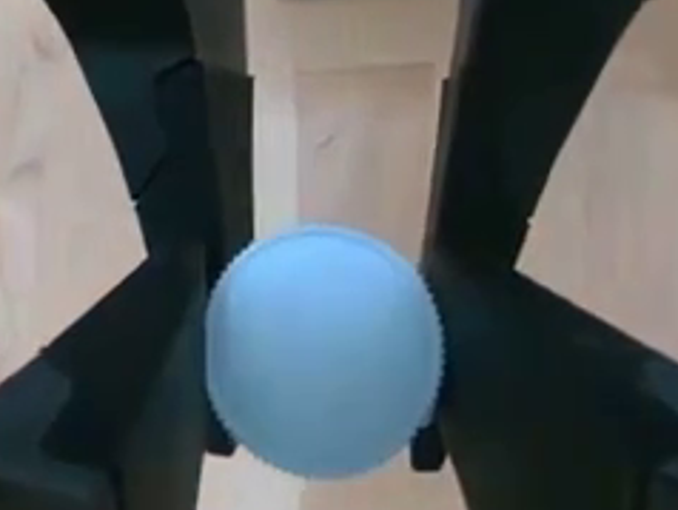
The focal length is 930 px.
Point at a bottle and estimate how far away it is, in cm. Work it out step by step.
Pixel: (323, 349)
Edge pixels: (326, 226), (326, 477)
Span in pixels = 477 - 226 = 251 px
Actual span ≈ 2.6 cm
Distance from the camera = focal length * actual span / span in pixels = 930 * 2.6 / 251 = 9.6 cm
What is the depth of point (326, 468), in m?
0.094
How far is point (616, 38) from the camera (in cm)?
10.1
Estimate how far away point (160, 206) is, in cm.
11.5
